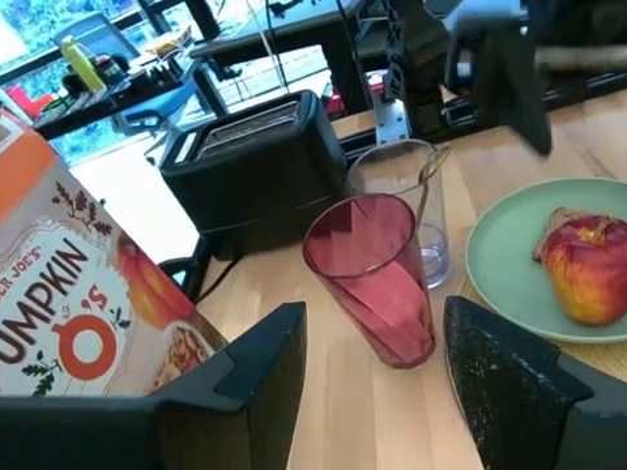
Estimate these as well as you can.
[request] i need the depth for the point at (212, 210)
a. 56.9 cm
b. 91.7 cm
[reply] a
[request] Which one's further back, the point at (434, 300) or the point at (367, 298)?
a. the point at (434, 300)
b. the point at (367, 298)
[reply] a
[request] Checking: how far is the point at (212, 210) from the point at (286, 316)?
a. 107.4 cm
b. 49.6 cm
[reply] b
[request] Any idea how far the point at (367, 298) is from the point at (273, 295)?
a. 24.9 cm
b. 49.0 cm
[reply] a
